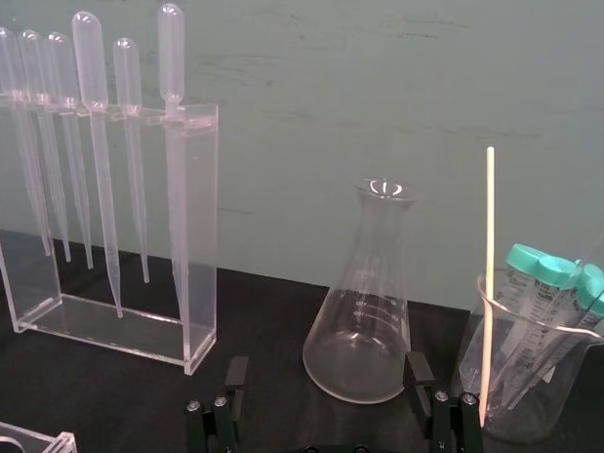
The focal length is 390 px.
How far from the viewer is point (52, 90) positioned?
0.801ft

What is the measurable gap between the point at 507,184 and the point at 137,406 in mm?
578

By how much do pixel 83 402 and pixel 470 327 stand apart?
0.27 meters

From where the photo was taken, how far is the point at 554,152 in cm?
56.5

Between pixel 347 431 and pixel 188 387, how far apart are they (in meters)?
0.11

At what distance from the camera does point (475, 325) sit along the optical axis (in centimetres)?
27.3

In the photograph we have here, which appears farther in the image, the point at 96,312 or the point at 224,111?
the point at 224,111

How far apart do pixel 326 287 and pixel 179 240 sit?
0.19m

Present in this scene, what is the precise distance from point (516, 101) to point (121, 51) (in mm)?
537

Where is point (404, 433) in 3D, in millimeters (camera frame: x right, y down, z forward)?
(67, 136, 247)

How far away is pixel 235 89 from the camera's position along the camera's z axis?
24.66 inches

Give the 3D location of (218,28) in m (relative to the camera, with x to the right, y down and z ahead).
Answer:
(-0.130, -0.307, 0.600)

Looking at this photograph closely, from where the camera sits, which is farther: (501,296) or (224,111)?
(224,111)

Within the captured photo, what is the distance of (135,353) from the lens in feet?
0.96

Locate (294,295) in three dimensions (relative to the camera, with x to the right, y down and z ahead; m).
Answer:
(-0.008, 0.070, 0.391)

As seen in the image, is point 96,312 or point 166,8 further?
point 96,312

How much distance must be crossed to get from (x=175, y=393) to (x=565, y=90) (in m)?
0.62

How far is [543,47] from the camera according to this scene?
20.65 inches

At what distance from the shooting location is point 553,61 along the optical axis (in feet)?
1.73

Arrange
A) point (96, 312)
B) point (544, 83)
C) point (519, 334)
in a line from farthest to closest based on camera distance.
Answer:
1. point (544, 83)
2. point (96, 312)
3. point (519, 334)

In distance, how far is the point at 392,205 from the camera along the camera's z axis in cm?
23.7

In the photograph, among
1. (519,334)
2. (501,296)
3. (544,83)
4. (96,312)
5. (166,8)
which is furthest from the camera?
(544,83)

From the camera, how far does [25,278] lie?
30.3cm
